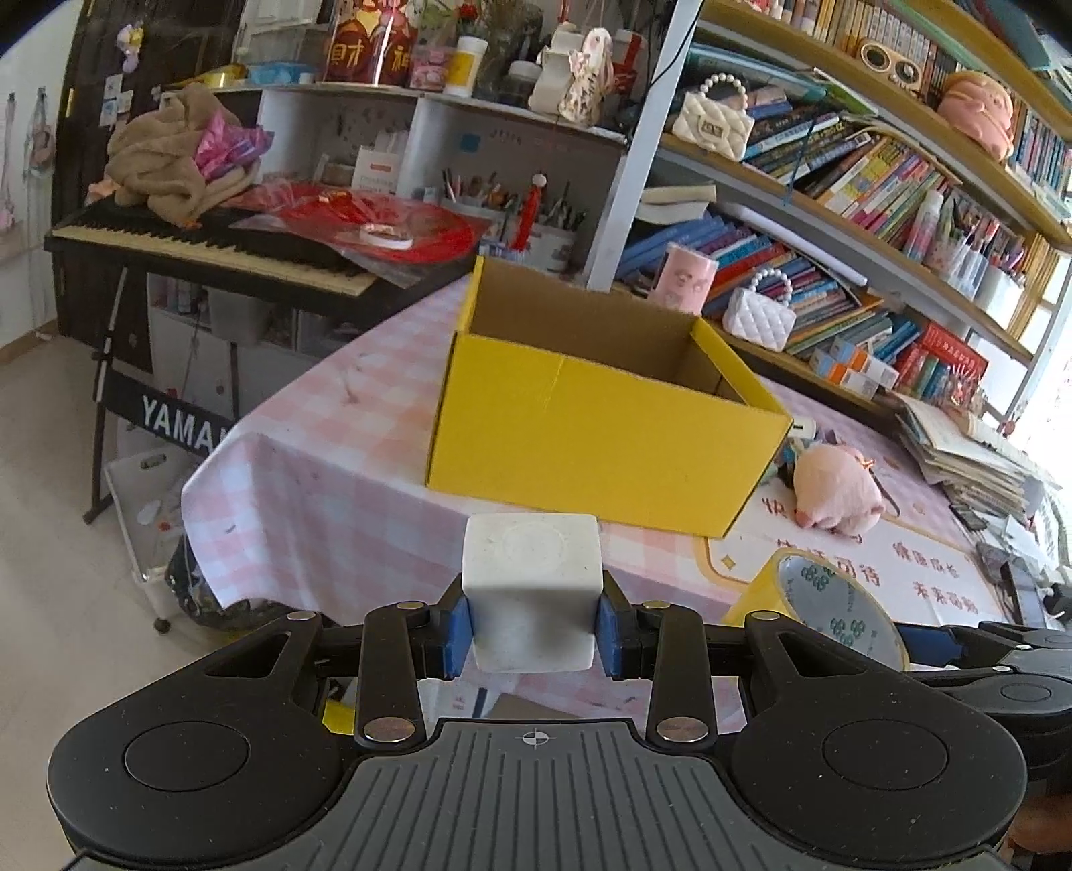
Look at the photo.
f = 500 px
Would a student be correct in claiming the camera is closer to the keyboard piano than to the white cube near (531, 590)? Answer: no
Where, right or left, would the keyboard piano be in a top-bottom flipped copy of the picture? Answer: left
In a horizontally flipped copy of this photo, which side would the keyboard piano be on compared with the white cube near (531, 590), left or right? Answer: right
